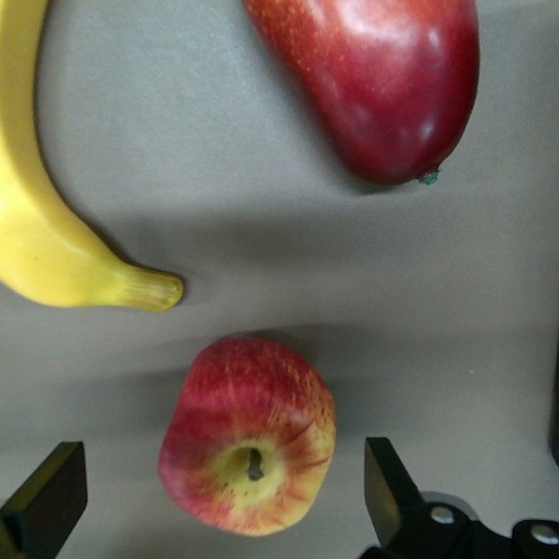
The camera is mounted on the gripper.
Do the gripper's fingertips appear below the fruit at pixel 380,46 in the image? yes
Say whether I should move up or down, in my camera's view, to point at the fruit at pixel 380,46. up
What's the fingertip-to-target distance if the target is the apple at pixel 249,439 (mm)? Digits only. 8
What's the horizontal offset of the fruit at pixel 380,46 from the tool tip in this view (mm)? right: 46
